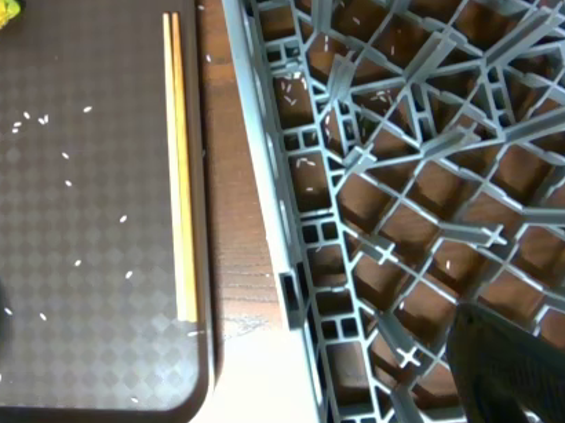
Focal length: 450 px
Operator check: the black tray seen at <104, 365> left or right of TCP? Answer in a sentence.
For alignment with the black tray seen at <104, 365>, the direction of travel is left.
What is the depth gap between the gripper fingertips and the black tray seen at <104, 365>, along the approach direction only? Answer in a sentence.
Depth-wise, along the approach, the black tray seen at <104, 365> lies in front of the fingers by 18.6 centimeters.
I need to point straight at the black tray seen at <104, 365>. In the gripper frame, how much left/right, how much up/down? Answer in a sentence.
Aligning the claw with the black tray seen at <104, 365> in the gripper frame takes 9.3 centimeters left and 20.8 centimeters down.
